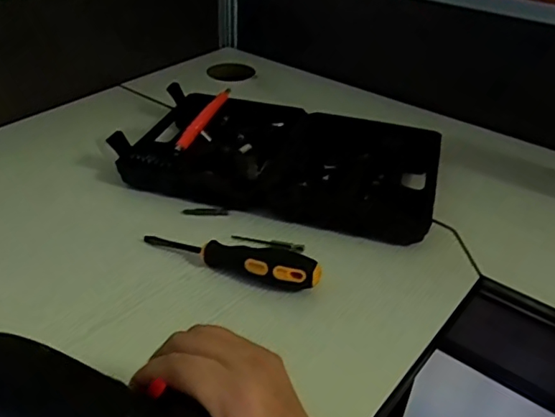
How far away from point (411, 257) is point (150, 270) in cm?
24.5

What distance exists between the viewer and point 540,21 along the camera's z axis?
2.067ft

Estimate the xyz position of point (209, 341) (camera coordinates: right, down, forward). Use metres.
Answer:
(-0.036, 0.069, 0.270)

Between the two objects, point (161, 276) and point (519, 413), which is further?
point (519, 413)

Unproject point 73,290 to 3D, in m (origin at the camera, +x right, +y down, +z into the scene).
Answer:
(-0.178, 0.072, 0.447)

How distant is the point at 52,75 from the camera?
107.7cm

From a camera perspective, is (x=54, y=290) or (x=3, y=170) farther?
(x=3, y=170)

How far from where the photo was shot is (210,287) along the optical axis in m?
0.458

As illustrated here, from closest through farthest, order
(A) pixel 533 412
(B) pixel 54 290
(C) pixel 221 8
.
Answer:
(B) pixel 54 290, (A) pixel 533 412, (C) pixel 221 8

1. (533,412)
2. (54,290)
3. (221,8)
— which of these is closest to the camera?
(54,290)

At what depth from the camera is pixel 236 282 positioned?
0.461 meters

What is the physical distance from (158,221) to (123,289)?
96 mm

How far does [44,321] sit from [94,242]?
0.104m

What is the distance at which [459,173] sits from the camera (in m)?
0.637

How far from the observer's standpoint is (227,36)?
970 millimetres

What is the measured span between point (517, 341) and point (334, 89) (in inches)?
18.08

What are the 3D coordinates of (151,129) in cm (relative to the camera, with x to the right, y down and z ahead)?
(-16.7, -10.5, 68.8)

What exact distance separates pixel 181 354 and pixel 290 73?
67.7 centimetres

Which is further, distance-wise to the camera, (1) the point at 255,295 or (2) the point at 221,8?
(2) the point at 221,8

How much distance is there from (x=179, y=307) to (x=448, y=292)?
24.1cm

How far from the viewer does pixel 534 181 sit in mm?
658

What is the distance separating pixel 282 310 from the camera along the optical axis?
1.449 ft

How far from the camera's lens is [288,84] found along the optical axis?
860mm
